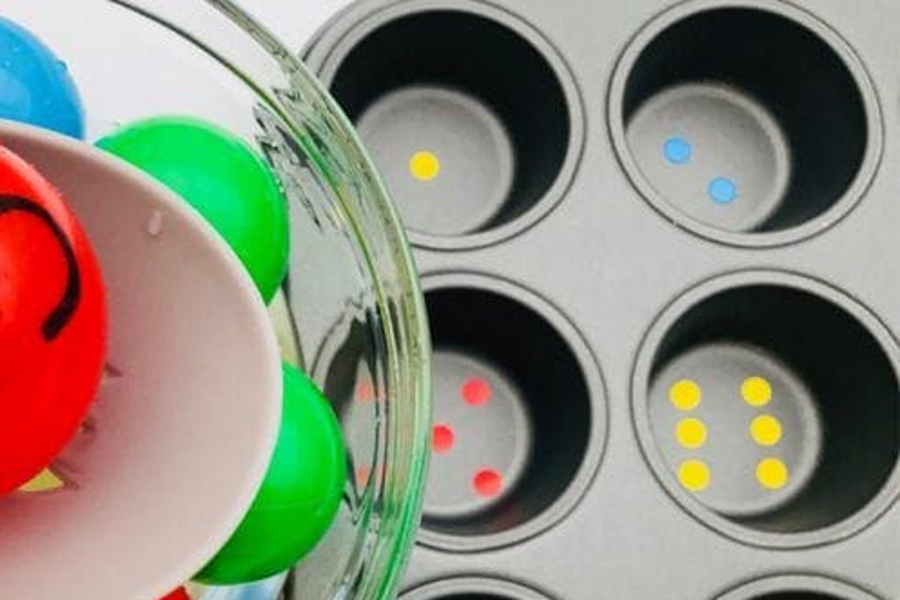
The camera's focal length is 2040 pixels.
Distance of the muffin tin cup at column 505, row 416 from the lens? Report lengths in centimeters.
58.8cm.
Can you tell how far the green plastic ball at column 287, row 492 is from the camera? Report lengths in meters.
0.457m.
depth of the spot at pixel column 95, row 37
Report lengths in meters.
0.531m.
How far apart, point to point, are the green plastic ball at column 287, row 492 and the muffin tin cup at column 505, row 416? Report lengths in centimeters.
14.8cm.
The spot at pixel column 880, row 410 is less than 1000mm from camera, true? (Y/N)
Y.
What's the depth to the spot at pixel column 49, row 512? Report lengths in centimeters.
41.2cm.
